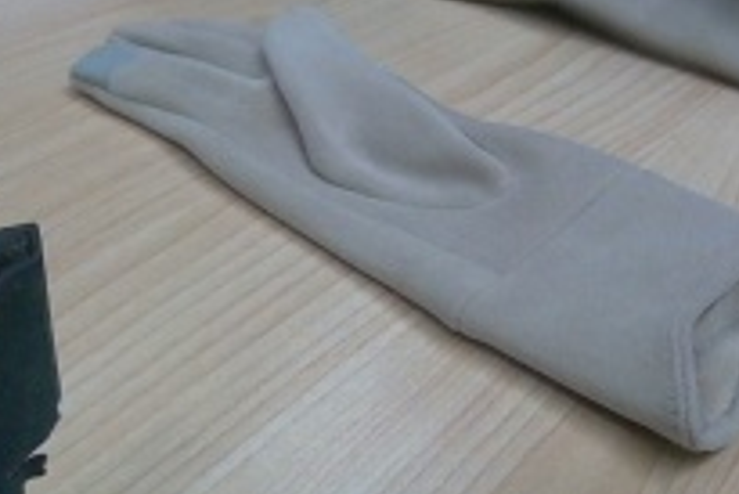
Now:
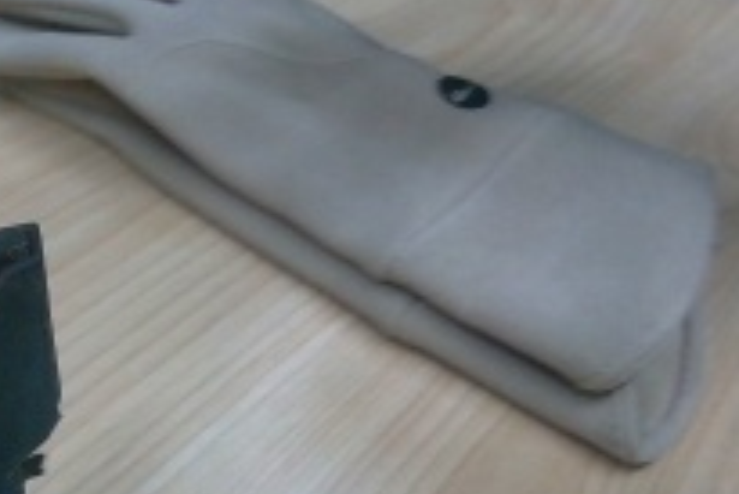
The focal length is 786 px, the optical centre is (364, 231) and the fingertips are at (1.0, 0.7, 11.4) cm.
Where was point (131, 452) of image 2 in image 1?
[201, 439]
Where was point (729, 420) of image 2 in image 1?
out of view
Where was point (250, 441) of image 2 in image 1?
[316, 432]
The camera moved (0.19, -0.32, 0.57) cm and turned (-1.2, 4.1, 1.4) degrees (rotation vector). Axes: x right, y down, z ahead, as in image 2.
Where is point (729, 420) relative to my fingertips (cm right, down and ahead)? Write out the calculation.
In image 1: out of view, so can't triangulate
Depth by eye ≈ 16.6 cm
Right of the camera = (x - centre x) × depth / focal length = (729 - 364) × 16.6 / 786 = 7.7 cm
Down from the camera = (y - centre y) × depth / focal length = (420 - 231) × 16.6 / 786 = 4.0 cm
Offset = (right, down, depth) - fingertips = (7.7, 4.0, 16.6) - (1.0, 0.7, 11.4) = (6.7, 3.3, 5.2) cm
Is that point where the fingertips would close? no
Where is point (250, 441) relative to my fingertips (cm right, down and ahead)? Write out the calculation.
In image 1: (316, 432)
Lens distortion: small
Without the rotation = (316, 432) rotated by (1.2, -4.1, -1.4) degrees = (264, 418)
Shift in y = 418 - 441 = -23 px
Pixels from centre = 418 - 231 = 187 px
Depth = (focal length × move down - pixels from centre × move ahead) / shift = (786 × (-0.32) - 187 × 0.57) / (-23) = (-251.52 - 106.59) / (-23) = -358.11 / (-23) = 15.6 cm
Right of the camera = (x - centre x) × depth / focal length = (250 - 364) × 15.6 / 786 = -2.3 cm
Down from the camera = (y - centre y) × depth / focal length = (441 - 231) × 15.6 / 786 = 4.2 cm
Offset = (right, down, depth) - fingertips = (-2.3, 4.2, 15.6) - (1.0, 0.7, 11.4) = (-3.3, 3.5, 4.2) cm
Is that point where the fingertips would close? no
